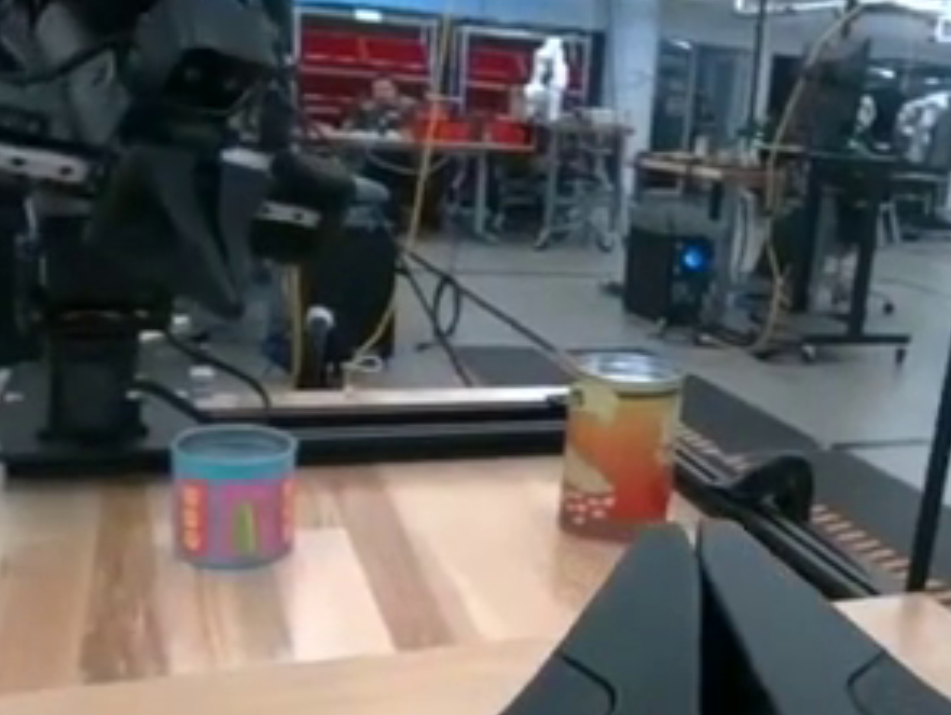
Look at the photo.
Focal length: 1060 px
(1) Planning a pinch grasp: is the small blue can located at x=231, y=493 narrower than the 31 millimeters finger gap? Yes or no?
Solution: No
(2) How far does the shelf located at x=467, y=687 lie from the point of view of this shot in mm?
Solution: 369 millimeters
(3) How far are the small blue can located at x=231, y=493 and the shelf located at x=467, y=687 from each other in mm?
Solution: 232 millimeters
